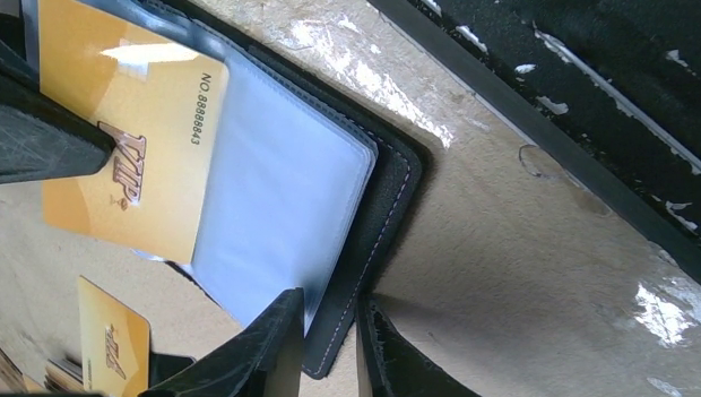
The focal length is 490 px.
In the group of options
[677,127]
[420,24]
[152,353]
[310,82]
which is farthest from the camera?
[152,353]

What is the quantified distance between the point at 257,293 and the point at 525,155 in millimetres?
98

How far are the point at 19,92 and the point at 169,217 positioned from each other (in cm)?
5.6

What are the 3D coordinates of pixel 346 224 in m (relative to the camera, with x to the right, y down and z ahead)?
(-0.001, 0.007, 0.128)

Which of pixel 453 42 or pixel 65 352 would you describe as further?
pixel 65 352

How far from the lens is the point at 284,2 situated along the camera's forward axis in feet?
0.402

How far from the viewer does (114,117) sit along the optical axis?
152 millimetres

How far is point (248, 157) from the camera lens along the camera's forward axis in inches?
5.49

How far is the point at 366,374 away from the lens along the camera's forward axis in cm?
9.4

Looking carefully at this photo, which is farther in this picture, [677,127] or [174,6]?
[174,6]

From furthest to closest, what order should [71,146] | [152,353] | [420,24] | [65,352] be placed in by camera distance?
[65,352] > [152,353] > [71,146] > [420,24]

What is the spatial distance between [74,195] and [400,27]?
5.03 inches

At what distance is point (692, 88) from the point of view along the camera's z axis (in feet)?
0.271

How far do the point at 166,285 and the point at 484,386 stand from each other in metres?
0.140

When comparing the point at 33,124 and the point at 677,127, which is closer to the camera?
the point at 677,127

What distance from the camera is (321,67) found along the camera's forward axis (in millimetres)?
125

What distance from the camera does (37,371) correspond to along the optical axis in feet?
1.228

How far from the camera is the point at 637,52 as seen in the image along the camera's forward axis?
0.085m

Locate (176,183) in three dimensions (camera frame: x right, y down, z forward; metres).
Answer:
(-0.056, -0.005, 0.158)

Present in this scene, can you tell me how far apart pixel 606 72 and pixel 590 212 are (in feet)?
0.098

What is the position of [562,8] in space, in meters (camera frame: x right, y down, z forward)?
(0.038, -0.034, 0.088)

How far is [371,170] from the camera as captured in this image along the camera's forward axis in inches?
4.66
